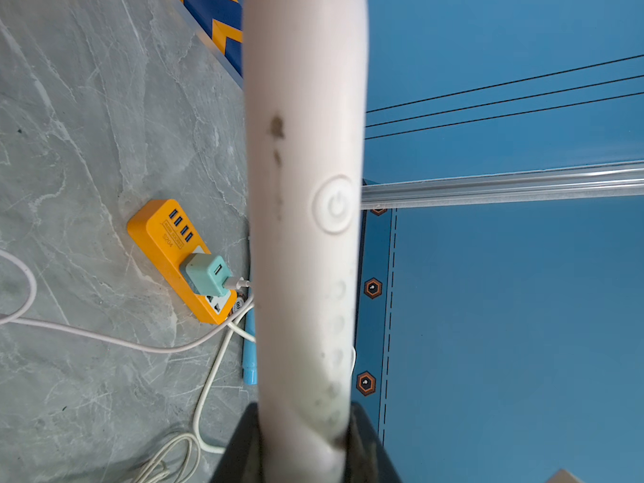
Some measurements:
distance from camera to the surface at (484, 65) (cm): 45
distance from camera to the surface at (346, 322) (cm): 7
distance from camera to the surface at (604, 393) (cm): 56
distance from camera to the surface at (530, 322) (cm): 63
distance from camera to the surface at (563, 328) (cm): 61
distance from camera to the surface at (408, 283) (cm): 74
the surface at (608, 54) camera depth (cm): 42
the surface at (346, 322) ↔ the surface at (604, 393) distance (cm): 71
